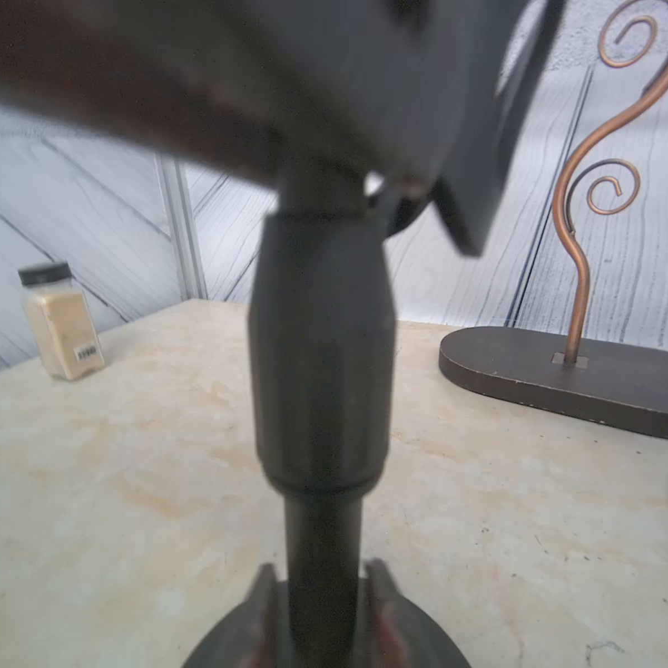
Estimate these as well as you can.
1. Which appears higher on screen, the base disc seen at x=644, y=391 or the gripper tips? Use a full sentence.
The base disc seen at x=644, y=391 is higher in the image.
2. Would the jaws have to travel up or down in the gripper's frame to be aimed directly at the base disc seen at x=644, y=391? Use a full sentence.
In gripper coordinates, pointing straight at the base disc seen at x=644, y=391 requires the gripper to move down.
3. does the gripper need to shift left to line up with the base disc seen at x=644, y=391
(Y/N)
N
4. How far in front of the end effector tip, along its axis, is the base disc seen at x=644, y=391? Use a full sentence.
Counting only the direction the gripper points, the base disc seen at x=644, y=391 is ahead of the jaw tips by 17.3 cm.
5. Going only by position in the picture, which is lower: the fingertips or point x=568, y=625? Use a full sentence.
Point x=568, y=625 is lower in the picture.
